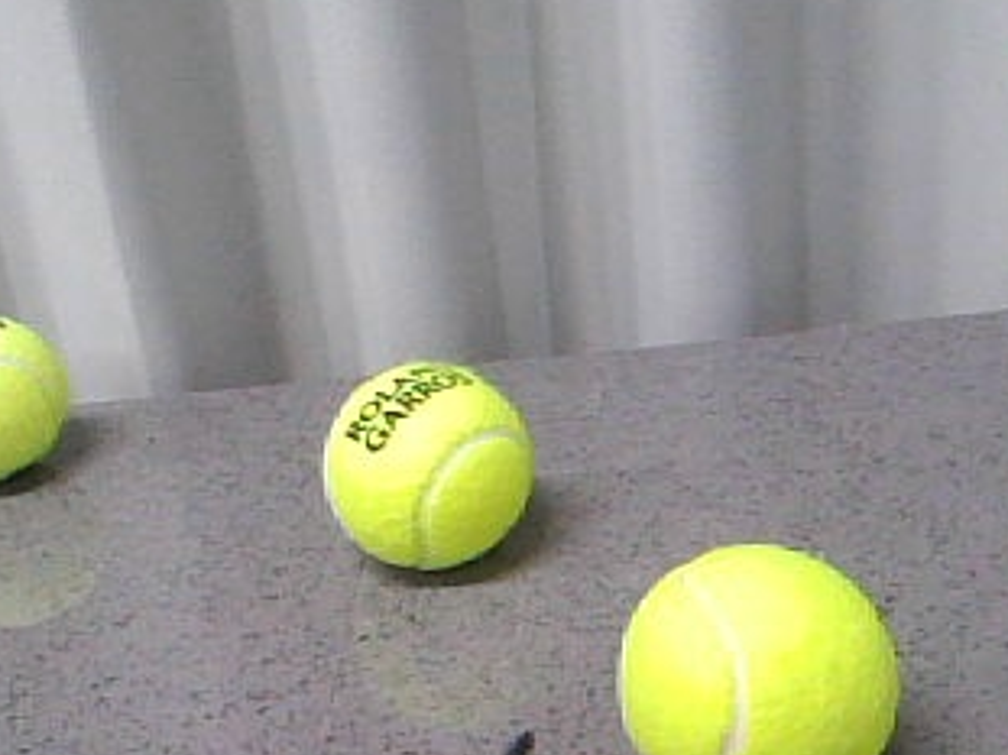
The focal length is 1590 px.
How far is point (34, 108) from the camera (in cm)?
65.3
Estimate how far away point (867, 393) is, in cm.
61.2
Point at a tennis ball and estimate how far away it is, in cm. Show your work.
Location: (760, 672)
Endpoints: (620, 683), (899, 683)
Size in the image = 899 - 620 = 279 px
Physical size: about 6.5 cm
Depth = focal length * physical size / size in the image = 1590 * 6.5 / 279 = 37.0 cm
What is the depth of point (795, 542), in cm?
51.5
